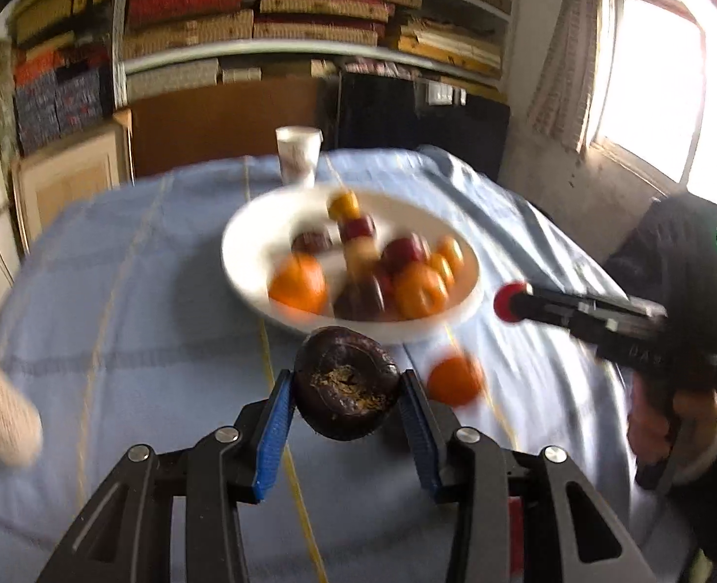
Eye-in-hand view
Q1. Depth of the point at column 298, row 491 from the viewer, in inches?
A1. The point at column 298, row 491 sits 5.8 in from the camera.

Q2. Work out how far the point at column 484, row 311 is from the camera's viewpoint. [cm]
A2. The point at column 484, row 311 is at a depth of 29.0 cm.

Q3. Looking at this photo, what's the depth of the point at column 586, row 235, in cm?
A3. The z-distance from the camera to the point at column 586, row 235 is 118.6 cm.

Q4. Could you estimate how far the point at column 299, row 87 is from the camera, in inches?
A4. In camera coordinates, the point at column 299, row 87 has a depth of 40.2 in.

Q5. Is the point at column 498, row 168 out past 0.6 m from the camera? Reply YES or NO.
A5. YES

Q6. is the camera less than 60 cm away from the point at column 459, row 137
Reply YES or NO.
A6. NO

